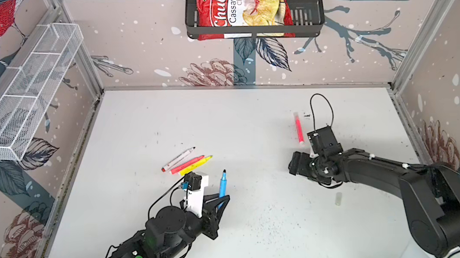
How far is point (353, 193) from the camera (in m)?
0.944
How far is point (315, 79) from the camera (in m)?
1.253
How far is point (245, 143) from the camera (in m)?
1.081
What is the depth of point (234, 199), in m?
0.944
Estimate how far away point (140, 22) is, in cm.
105.9
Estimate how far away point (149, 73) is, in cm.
122.8
